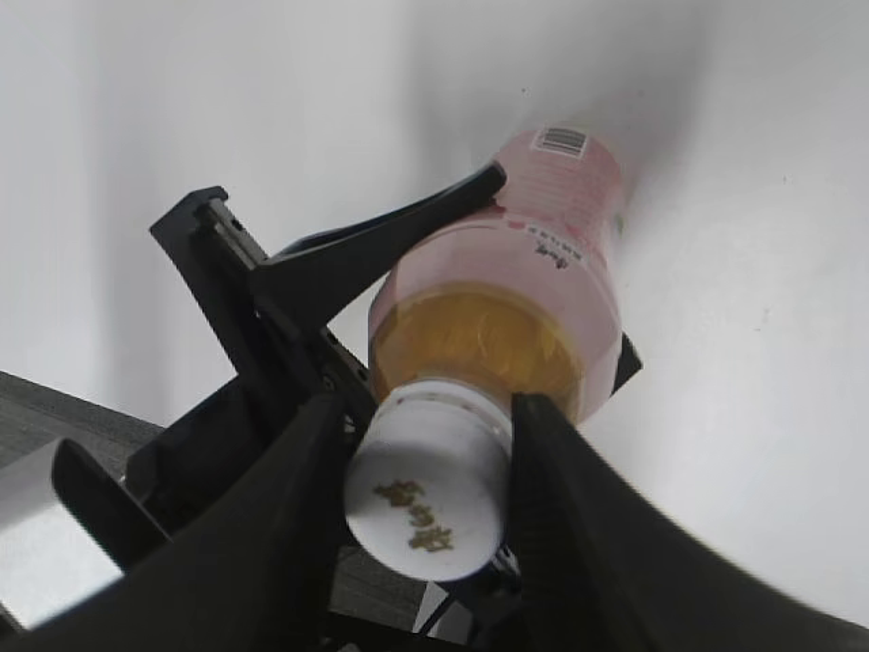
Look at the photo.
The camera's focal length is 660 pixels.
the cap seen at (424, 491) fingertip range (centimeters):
1.3
